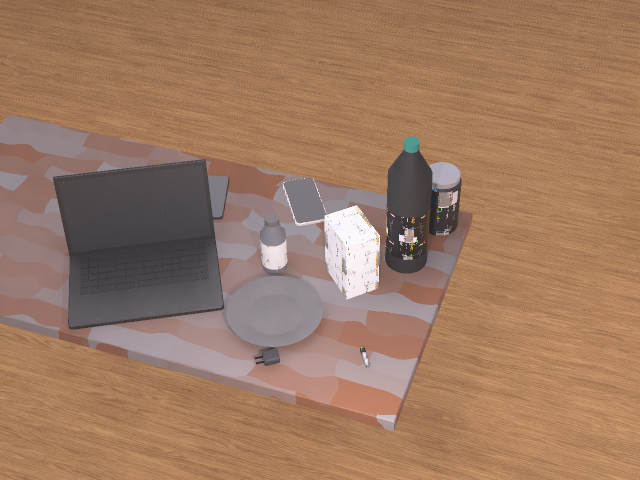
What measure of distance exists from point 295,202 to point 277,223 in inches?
9.32

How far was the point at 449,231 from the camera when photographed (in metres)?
2.228

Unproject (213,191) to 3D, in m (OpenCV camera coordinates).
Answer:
(-0.241, -0.110, 2.349)

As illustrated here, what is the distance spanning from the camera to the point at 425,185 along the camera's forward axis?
200.6 centimetres

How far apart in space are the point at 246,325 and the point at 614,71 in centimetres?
268.1

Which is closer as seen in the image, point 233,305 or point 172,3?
point 233,305

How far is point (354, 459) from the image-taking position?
9.367 ft

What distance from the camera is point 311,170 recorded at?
3.781 meters

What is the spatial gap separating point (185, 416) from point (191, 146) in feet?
4.153

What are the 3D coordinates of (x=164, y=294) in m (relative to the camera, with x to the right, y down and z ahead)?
(-0.316, 0.111, 2.109)

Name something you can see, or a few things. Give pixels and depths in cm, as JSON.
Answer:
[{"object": "charger", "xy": [269, 357], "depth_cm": 197.1}, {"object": "bottle", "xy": [273, 245], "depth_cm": 210.4}]

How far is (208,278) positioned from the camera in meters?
2.140

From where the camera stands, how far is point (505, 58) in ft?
14.083

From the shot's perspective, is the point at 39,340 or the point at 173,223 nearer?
the point at 173,223

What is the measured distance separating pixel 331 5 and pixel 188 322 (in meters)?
2.855

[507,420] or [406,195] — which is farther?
[507,420]

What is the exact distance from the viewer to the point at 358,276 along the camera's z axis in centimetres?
207.4

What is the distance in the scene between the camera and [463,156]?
12.542 ft
